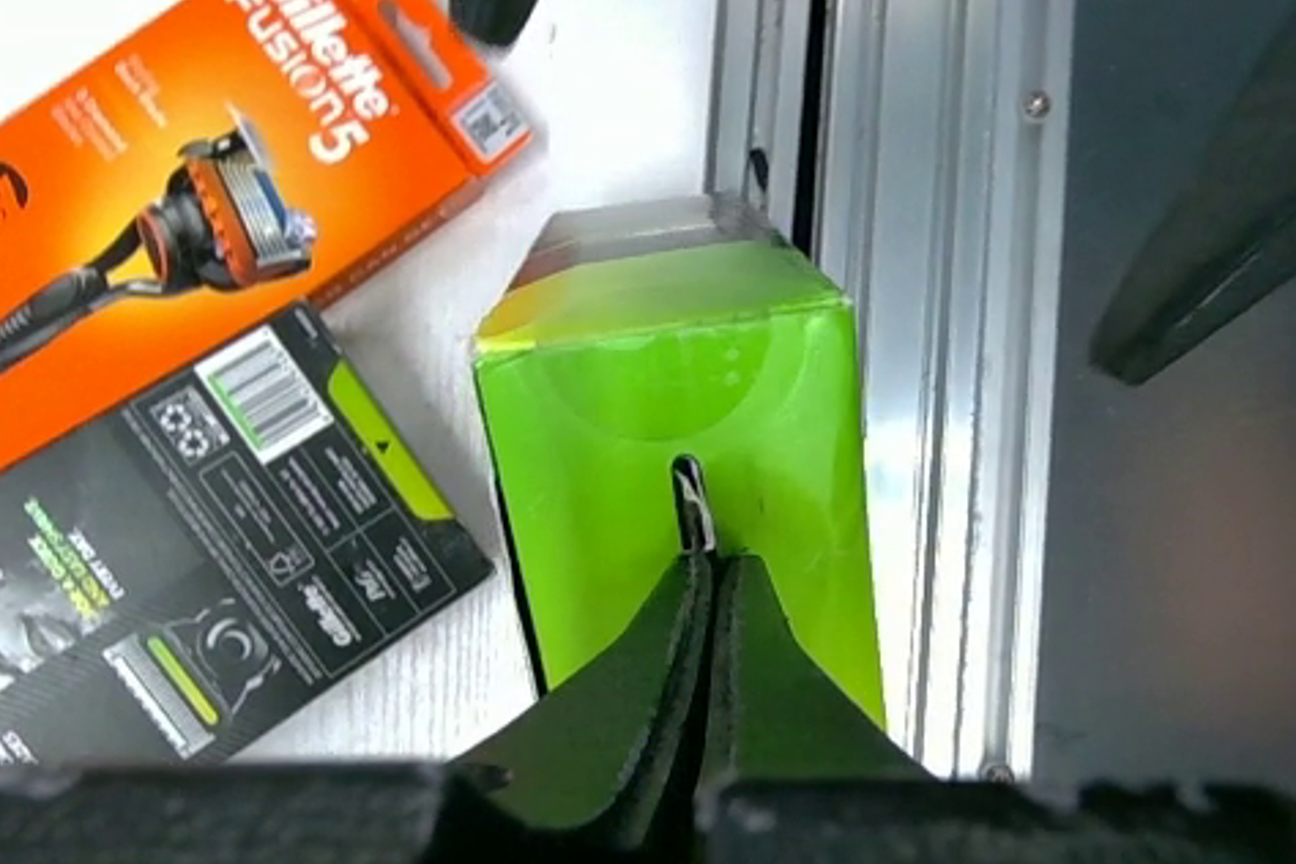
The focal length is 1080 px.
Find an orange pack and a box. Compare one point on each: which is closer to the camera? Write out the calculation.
Orange pack: at (299, 121), depth ≈ 33.4 cm
Box: at (143, 594), depth ≈ 28.0 cm
Depths: 28.0 < 33.4
Closer to the camera: box
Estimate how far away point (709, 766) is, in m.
0.08
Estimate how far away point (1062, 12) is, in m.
0.39
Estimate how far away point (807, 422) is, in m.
0.15
